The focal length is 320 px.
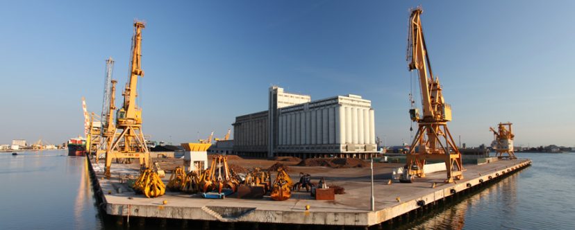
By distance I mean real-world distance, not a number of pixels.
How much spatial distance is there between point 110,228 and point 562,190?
172 feet

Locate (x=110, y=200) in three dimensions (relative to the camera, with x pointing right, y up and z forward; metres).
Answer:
(-12.80, -6.21, 23.44)

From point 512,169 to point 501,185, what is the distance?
2430cm

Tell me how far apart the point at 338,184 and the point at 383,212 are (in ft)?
48.4

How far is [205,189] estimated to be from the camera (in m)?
25.6

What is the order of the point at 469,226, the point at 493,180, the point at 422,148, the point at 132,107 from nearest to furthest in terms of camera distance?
the point at 469,226, the point at 422,148, the point at 132,107, the point at 493,180

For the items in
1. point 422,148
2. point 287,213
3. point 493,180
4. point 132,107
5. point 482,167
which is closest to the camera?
point 287,213

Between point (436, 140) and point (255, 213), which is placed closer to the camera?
point (255, 213)

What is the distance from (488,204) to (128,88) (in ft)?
162

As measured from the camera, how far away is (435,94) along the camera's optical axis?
4159cm

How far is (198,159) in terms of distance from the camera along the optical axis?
32219mm

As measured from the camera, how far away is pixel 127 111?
47.6 metres

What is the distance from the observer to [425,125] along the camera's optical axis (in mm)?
40938

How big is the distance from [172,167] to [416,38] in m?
50.0

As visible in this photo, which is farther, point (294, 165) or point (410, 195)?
point (294, 165)

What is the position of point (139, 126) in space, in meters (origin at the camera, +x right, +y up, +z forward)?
(-22.00, -1.71, 48.25)

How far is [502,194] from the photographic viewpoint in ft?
132

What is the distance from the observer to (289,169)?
60281 millimetres

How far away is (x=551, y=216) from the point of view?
89.0ft

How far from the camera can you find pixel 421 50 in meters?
40.0

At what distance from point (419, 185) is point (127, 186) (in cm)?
2901

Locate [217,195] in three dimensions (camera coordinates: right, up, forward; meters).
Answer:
(-5.17, -5.99, 23.95)

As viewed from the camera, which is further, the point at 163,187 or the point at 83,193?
the point at 83,193
